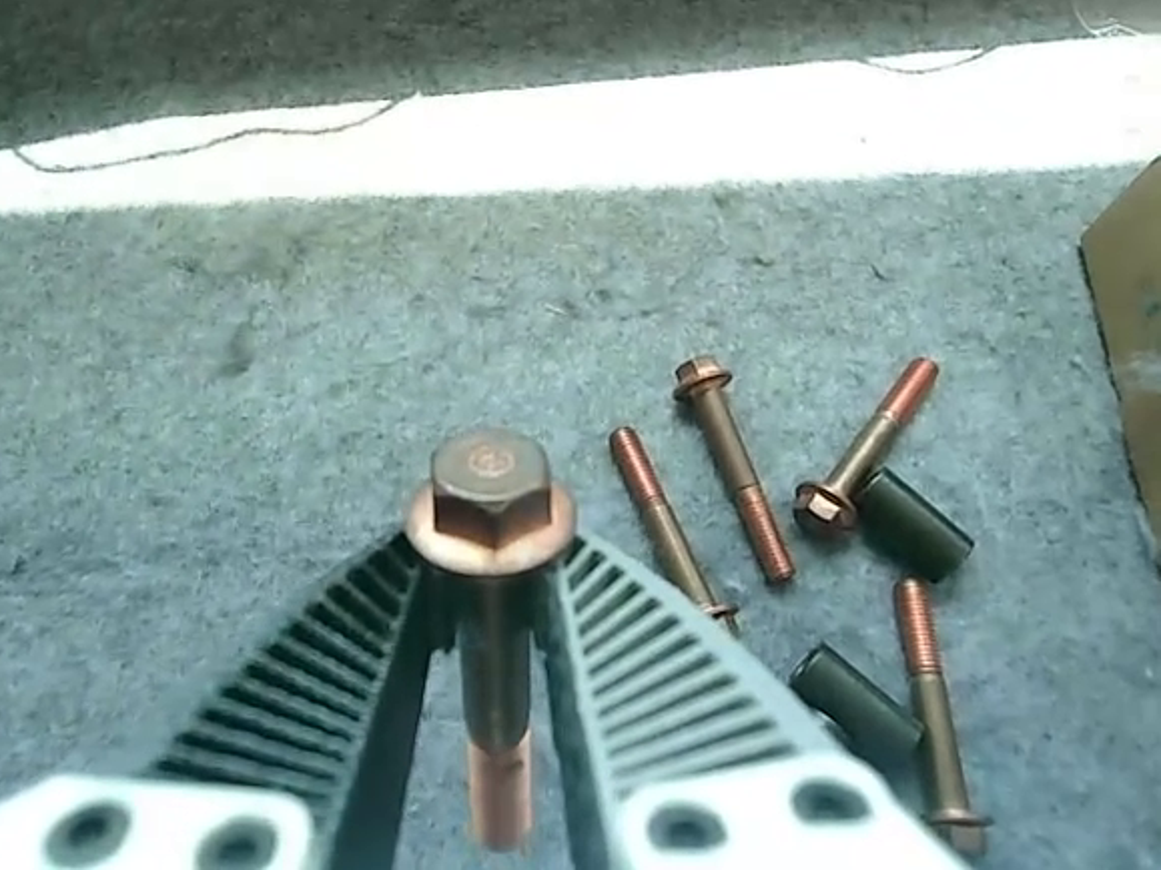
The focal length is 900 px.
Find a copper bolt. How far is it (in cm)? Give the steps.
Pixel: (700, 379)
Edges: (693, 358), (767, 579)
Apparent size = sqrt((767 - 693)^2 + (579 - 358)^2) = 233 px
Actual size ≈ 7.4 cm
Depth = focal length * actual size / apparent size = 900 * 7.4 / 233 = 28.6 cm
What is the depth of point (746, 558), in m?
0.287
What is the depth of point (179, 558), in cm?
29.1
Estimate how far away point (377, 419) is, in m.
0.310
